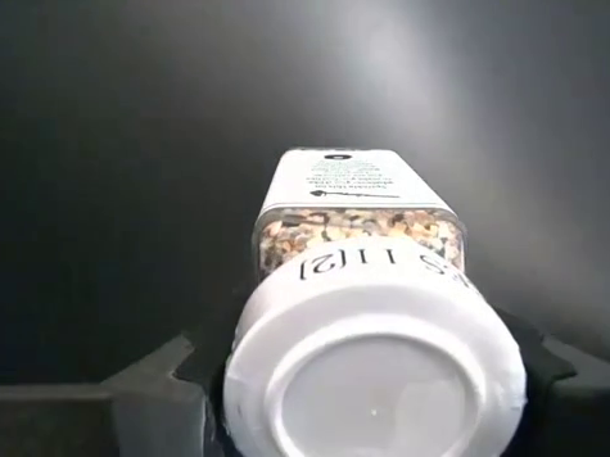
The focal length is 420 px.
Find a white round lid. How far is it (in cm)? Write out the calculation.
Position in the image: (376, 369)
Edges: (235, 347), (516, 347)
Size in pixels = 516 − 235 = 281 px
True size ≈ 4.1 cm
Distance = focal length × true size ÷ size in pixels = 420 × 4.1 ÷ 281 = 6.1 cm
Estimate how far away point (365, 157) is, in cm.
12.5
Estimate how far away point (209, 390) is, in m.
0.065
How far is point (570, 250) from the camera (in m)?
0.243
